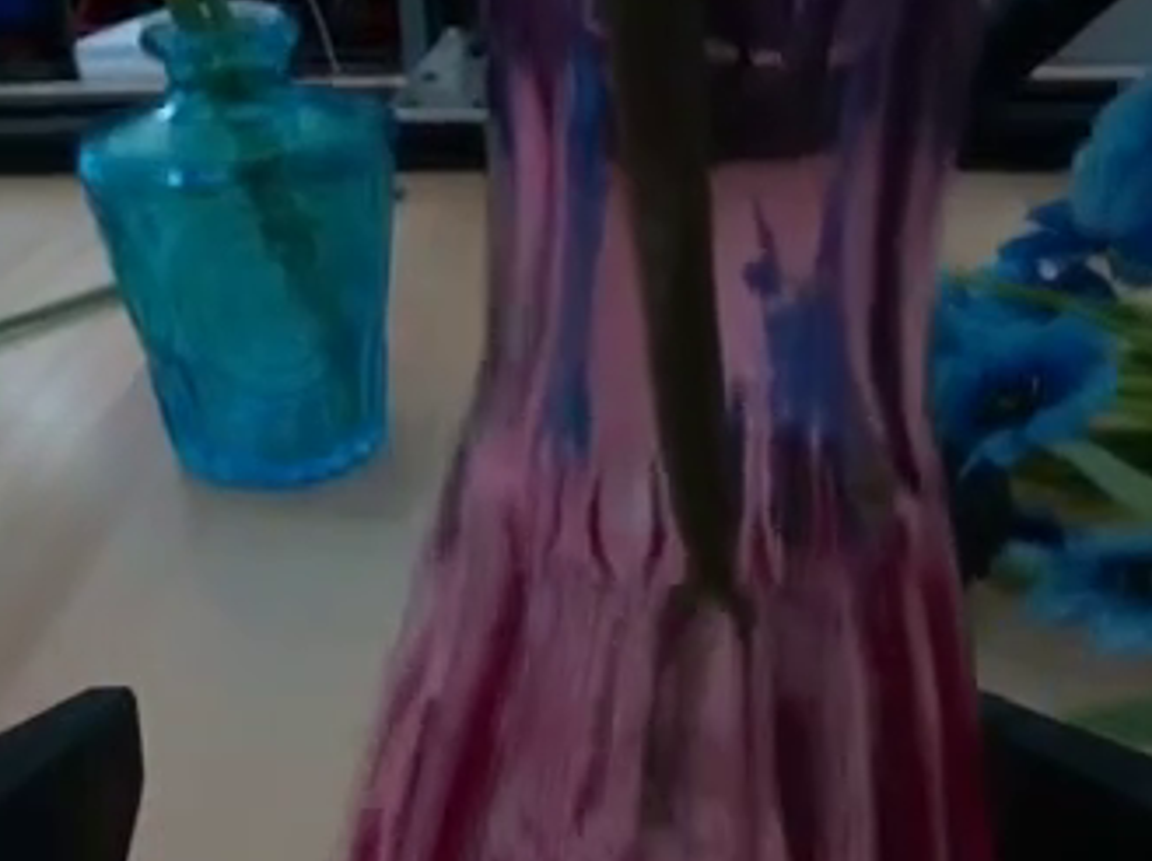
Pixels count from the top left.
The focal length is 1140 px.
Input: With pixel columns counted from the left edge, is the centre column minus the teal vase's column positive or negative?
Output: Positive.
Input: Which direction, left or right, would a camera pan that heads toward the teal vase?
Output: Left.
